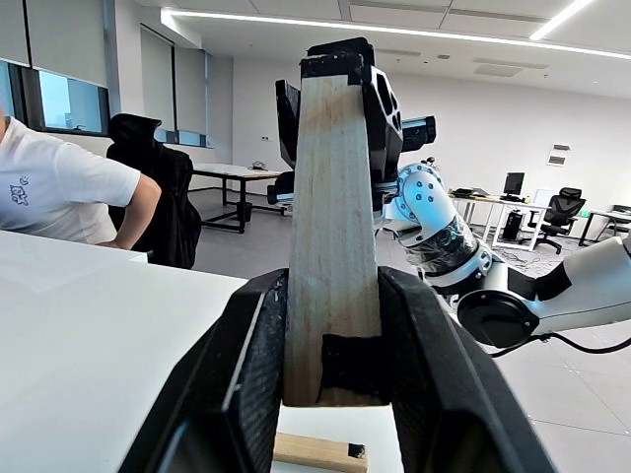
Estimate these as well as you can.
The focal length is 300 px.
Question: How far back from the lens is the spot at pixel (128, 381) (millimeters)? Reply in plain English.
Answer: From the viewpoint of this photo, the spot at pixel (128, 381) is 363 mm away.

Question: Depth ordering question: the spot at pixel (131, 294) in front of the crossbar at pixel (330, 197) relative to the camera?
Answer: no

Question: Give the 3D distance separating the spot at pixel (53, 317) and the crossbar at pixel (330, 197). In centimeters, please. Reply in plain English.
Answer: A straight line from the spot at pixel (53, 317) to the crossbar at pixel (330, 197) would be 56.8 cm long.

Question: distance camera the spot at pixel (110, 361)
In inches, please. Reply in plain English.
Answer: In camera coordinates, the spot at pixel (110, 361) has a depth of 15.4 in.

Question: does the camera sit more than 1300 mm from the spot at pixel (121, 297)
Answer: no

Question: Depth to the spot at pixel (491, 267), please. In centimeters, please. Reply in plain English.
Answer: Looking through the camera, the spot at pixel (491, 267) is about 30.1 cm away.

